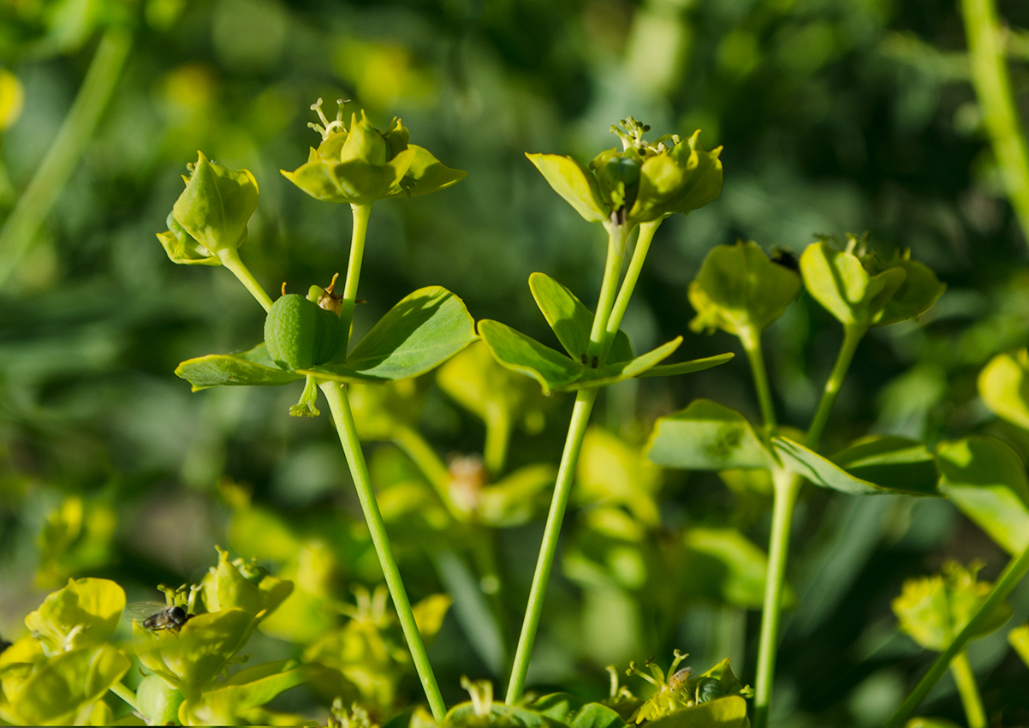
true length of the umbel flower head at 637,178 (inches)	0.4
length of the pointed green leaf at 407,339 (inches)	0.4
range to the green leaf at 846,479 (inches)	3.3
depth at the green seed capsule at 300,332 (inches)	3.1
